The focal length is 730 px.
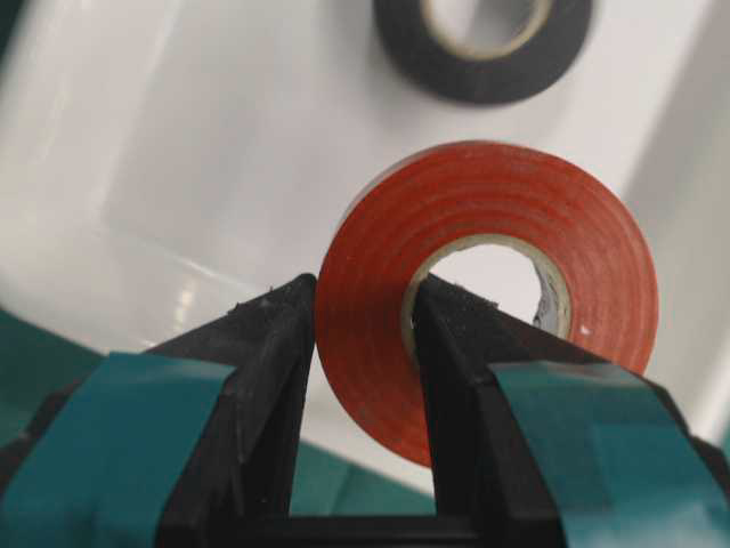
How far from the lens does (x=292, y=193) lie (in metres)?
0.242

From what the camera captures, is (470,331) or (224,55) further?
(224,55)

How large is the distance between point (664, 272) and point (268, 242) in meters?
0.130

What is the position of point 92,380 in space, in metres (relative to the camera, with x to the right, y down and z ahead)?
(-0.031, 0.013, 0.085)

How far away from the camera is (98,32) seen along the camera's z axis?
21.4cm

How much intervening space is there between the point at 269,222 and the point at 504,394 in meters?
0.167

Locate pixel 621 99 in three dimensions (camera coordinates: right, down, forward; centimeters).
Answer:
(8.7, -5.5, 23.7)

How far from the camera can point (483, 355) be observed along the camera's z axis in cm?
9.9

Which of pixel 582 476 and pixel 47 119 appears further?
pixel 47 119

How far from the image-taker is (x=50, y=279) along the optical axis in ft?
0.700

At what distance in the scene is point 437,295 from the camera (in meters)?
0.128

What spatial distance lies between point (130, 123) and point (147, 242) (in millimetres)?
39

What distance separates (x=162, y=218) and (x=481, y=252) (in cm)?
10.7

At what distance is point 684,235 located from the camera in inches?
9.16

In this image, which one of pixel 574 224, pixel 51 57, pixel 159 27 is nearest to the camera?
pixel 574 224

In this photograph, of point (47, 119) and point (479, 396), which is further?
point (47, 119)

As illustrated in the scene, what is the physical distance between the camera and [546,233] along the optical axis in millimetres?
136

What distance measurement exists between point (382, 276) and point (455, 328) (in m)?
0.031

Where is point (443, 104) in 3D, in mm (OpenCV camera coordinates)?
(29, -53, 237)

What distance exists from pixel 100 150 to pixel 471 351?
6.80 inches

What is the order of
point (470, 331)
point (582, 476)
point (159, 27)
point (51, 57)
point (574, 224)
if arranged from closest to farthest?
point (582, 476) < point (470, 331) < point (574, 224) < point (51, 57) < point (159, 27)

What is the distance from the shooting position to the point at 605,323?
138 mm

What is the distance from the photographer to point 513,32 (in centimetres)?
22.6
